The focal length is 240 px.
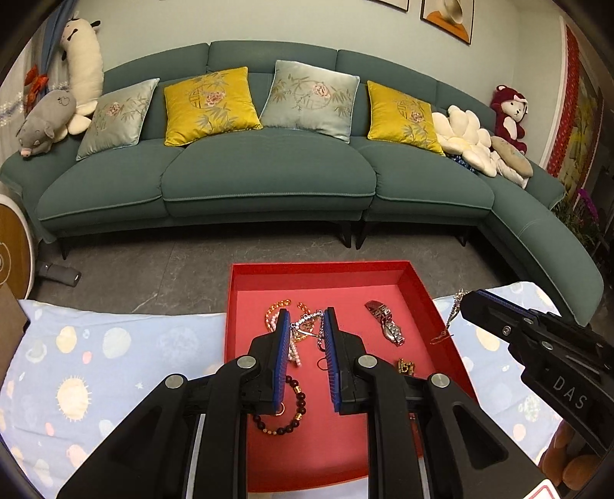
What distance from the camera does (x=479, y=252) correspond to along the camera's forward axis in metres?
1.14

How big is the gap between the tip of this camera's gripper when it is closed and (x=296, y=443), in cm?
14.7

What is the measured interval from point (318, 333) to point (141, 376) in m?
0.22

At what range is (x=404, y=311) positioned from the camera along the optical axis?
307 mm

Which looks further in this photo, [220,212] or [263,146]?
[263,146]

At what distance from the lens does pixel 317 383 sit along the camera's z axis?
0.744ft

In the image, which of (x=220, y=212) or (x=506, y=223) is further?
(x=506, y=223)

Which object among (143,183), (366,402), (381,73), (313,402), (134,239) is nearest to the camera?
(366,402)

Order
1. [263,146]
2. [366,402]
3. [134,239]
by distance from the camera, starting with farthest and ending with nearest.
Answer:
1. [134,239]
2. [263,146]
3. [366,402]

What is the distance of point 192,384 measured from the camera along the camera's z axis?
0.230 ft

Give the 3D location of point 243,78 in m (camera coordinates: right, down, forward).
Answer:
(-0.308, -0.856, 0.862)

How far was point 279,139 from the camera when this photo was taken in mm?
814

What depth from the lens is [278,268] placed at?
11.26 inches

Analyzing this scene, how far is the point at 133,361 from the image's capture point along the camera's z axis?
0.662ft

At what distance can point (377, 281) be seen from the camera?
330 mm

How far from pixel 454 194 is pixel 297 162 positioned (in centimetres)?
63.7

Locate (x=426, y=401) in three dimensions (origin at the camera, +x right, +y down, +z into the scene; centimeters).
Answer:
(4.0, 4.8, 6.2)

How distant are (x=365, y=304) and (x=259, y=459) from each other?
0.23 metres

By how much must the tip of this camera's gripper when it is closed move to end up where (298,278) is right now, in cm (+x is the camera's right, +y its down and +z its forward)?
(-1.2, -1.0, 17.1)

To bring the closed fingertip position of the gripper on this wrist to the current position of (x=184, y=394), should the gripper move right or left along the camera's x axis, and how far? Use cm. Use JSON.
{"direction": "left", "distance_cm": 4.1}

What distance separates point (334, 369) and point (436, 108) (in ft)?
5.50

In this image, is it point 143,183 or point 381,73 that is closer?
point 143,183

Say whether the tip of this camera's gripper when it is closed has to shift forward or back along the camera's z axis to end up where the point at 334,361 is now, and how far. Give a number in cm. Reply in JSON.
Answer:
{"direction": "back", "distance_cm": 4.7}

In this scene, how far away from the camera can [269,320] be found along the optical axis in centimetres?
26.9

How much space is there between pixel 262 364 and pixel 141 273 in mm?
941

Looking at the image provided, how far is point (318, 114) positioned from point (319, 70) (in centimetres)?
26.8

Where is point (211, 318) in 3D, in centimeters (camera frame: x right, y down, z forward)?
(-11.7, 7.3, 26.6)
